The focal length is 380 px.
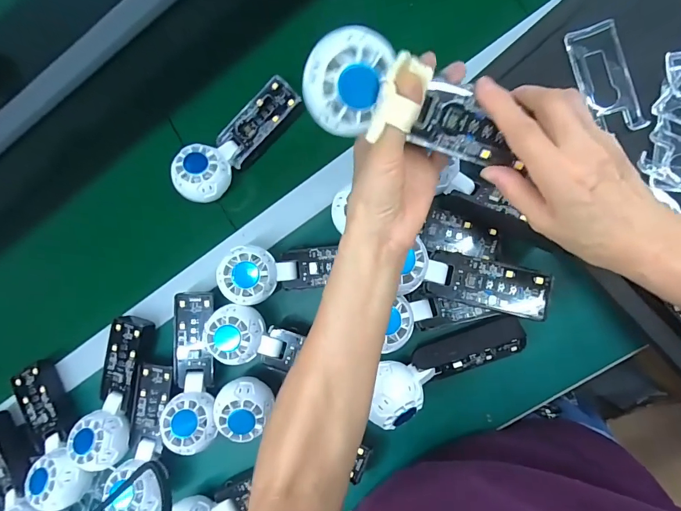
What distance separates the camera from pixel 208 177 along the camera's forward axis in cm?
41.7

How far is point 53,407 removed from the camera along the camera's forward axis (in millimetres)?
477

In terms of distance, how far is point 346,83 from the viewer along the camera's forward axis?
237 millimetres

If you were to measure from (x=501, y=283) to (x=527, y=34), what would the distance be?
246 millimetres

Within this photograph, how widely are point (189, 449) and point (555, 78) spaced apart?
1.746 feet

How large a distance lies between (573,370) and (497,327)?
11.0 cm

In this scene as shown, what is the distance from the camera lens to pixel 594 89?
0.373 m

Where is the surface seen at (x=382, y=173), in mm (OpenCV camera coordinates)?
(27, -53, 248)

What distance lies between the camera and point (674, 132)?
14.19 inches

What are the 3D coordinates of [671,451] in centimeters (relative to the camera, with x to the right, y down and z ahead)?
(35.5, 21.0, 41.1)

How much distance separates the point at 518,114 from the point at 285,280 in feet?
0.890

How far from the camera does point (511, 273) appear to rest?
1.144ft

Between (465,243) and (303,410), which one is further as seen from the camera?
(465,243)

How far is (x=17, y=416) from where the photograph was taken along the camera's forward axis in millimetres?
483

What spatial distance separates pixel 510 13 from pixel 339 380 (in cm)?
42.8

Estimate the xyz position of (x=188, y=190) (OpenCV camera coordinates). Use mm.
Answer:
(-167, -71, 420)

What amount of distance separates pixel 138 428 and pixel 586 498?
0.445m

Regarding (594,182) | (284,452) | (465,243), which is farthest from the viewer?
(465,243)

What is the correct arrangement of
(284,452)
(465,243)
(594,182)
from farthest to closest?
1. (465,243)
2. (284,452)
3. (594,182)

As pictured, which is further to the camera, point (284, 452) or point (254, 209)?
point (254, 209)

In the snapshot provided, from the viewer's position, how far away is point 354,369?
262mm

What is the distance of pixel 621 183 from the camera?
0.745ft

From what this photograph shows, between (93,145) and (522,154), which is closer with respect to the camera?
(522,154)
